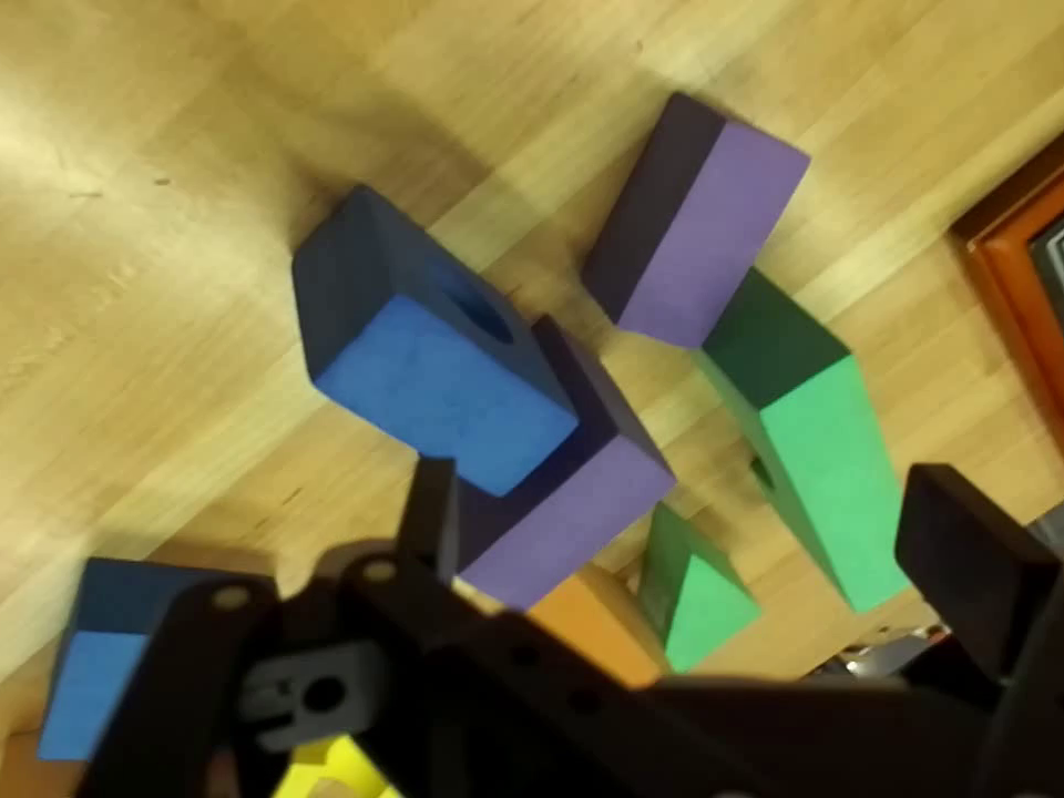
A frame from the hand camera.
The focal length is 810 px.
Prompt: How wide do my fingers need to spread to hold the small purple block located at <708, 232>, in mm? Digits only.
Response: 53

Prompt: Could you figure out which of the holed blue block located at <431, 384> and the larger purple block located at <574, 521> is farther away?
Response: larger purple block

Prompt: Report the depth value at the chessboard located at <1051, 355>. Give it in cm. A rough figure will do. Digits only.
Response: 40

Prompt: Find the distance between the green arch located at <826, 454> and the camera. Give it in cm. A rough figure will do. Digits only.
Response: 29

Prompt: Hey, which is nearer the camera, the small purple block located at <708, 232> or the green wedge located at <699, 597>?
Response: small purple block

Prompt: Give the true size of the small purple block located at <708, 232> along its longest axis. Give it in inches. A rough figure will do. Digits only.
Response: 3

